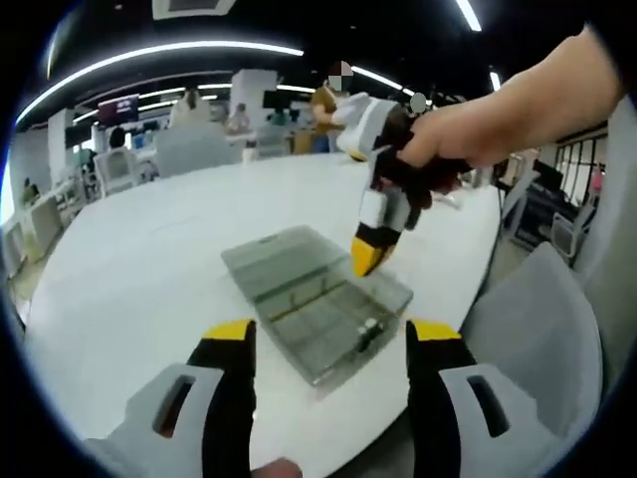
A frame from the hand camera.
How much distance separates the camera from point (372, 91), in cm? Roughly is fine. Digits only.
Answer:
415
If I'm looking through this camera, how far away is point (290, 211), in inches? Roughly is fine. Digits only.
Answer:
21
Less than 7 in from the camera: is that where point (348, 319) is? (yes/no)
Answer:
no
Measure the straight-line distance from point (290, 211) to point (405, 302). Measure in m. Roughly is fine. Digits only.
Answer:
0.39
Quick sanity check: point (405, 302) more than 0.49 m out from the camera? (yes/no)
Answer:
no
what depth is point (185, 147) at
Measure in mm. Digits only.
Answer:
953
